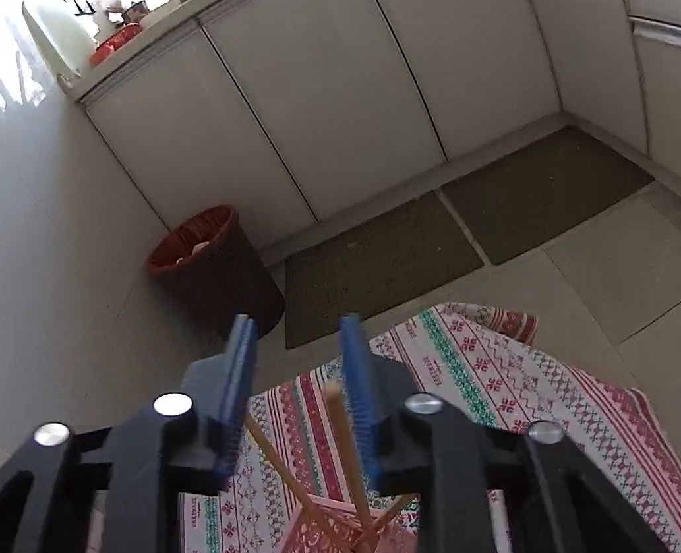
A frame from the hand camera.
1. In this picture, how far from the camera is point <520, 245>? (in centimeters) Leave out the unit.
86
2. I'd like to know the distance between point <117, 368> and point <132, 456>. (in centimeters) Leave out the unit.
81
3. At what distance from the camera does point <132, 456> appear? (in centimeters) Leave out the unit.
6
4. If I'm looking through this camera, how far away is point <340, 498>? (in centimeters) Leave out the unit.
36
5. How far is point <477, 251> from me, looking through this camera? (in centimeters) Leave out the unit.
92
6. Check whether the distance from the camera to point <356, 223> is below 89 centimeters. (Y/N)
N
